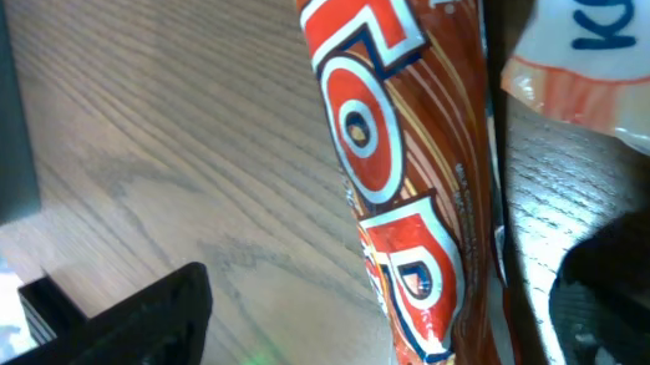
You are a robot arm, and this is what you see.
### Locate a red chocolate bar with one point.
(x=389, y=143)

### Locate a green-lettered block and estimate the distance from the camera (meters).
Green-lettered block not found.

